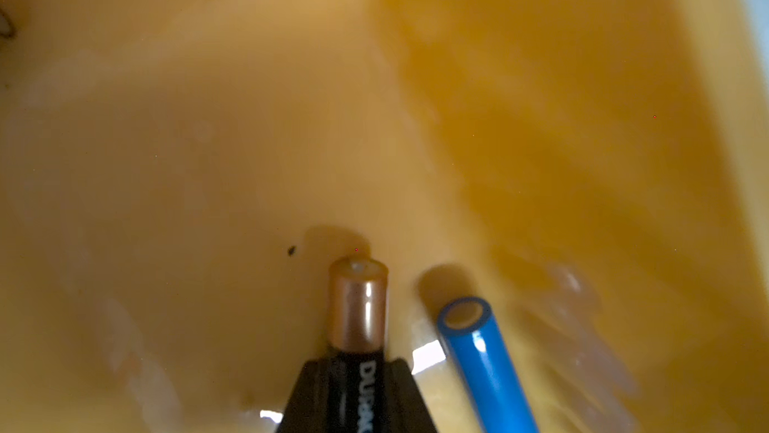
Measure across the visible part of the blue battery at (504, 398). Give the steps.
Actual size ≈ 1.3 cm
Endpoints: (474, 411), (524, 391)
Size in pixels = sqrt((524 - 474)^2 + (411 - 391)^2) = 54 px
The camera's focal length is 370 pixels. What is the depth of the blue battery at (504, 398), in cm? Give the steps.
Depth = focal length * actual size / size in pixels = 370 * 1.3 / 54 = 8.9 cm
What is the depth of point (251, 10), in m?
0.086
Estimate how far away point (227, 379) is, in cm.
9.5
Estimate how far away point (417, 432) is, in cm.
6.9
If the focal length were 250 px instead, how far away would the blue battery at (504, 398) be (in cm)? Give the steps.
Depth = focal length * actual size / size in pixels = 250 * 1.3 / 54 = 6.0 cm
